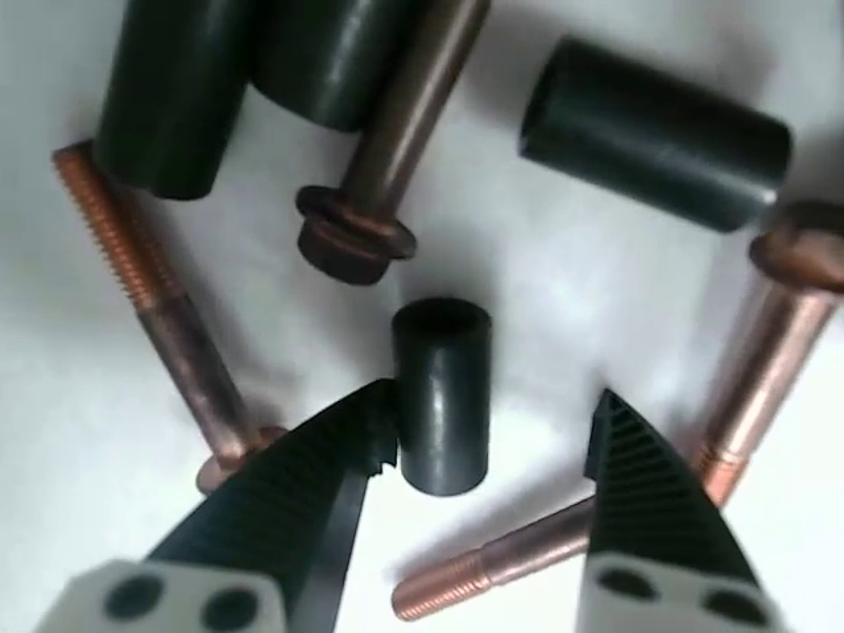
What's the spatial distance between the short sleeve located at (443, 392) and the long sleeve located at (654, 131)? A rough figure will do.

6 cm

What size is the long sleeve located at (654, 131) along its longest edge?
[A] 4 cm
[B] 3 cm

[A] 4 cm

